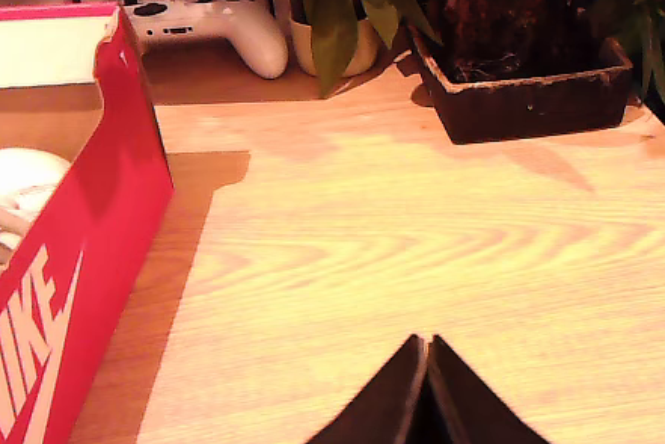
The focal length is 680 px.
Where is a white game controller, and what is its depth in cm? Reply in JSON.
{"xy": [205, 17], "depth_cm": 52.5}
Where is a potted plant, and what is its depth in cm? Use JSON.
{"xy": [524, 64], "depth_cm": 49.5}
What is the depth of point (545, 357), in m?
0.29
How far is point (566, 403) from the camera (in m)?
0.27
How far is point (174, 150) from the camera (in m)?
0.45
